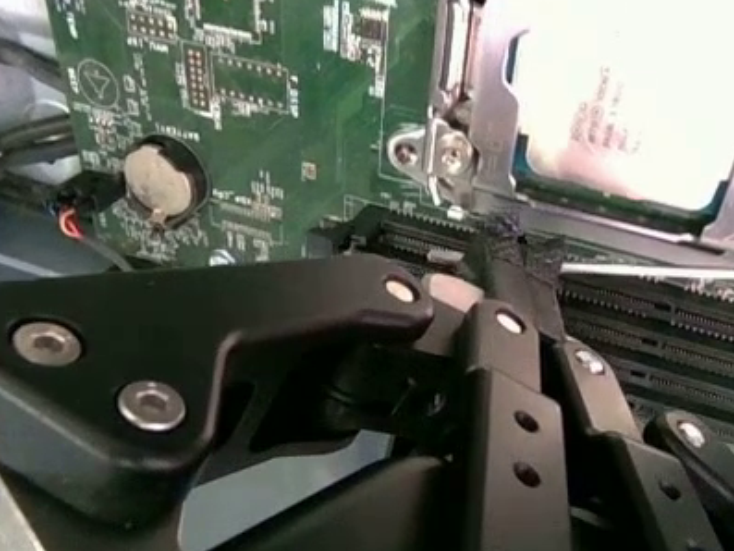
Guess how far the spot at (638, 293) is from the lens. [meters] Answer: 0.163 meters.
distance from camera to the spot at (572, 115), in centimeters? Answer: 14.2 centimeters.
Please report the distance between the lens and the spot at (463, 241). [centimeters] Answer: 17.4 centimeters.
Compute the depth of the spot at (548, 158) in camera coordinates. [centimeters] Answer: 14.8 centimeters.
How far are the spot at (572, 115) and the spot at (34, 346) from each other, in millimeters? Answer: 105 millimeters.
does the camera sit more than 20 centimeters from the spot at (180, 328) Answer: No.
